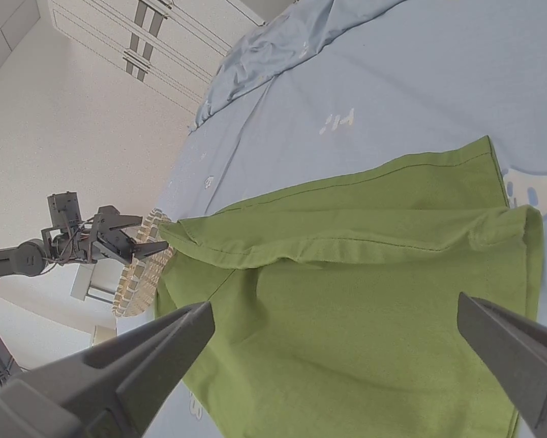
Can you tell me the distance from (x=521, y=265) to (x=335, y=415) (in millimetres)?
137

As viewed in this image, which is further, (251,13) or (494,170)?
(251,13)

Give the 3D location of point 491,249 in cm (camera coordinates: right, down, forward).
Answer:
(11.9, 2.2, 11.6)

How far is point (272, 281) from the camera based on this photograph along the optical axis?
0.250 metres

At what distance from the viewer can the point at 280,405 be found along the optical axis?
164mm

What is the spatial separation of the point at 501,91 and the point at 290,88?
1.276ft

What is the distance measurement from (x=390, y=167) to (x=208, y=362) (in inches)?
10.80

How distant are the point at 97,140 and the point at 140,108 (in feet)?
1.876

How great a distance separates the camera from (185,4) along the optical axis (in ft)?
3.548

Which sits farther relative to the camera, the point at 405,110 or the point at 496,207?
the point at 405,110

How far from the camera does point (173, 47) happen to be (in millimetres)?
1464

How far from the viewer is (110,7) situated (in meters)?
1.240

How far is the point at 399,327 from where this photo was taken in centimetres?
14.5

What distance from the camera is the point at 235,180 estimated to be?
0.485 meters

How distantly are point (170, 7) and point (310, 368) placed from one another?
1.652 m

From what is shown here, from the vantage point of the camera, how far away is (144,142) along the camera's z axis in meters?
2.467

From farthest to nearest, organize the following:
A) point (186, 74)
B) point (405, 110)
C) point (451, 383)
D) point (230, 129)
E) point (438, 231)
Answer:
point (186, 74) > point (230, 129) > point (405, 110) > point (438, 231) > point (451, 383)

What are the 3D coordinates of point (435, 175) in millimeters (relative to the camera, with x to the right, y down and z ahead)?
(113, -28, 160)

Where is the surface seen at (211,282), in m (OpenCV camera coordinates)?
(-0.079, 0.080, 0.338)

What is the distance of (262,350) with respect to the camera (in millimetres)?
212

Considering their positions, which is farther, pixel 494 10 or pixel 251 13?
pixel 251 13

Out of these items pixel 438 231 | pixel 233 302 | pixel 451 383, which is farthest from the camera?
pixel 233 302

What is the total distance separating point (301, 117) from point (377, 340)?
0.319 metres
